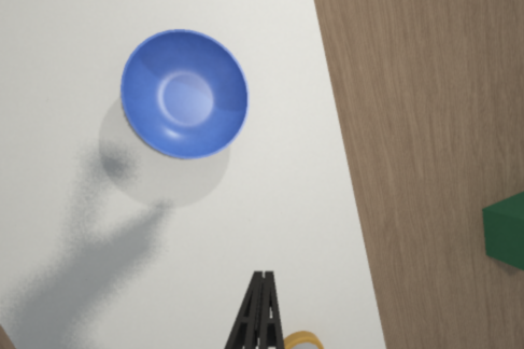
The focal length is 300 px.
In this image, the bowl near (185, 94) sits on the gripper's left.
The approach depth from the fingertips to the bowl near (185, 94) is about 0.326 metres.
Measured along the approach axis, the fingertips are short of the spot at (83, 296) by 0.203 metres.
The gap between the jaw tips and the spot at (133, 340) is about 0.441 metres.
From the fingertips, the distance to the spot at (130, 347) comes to 0.449 metres.
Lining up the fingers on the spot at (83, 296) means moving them 0.278 metres left and 0.240 metres down.
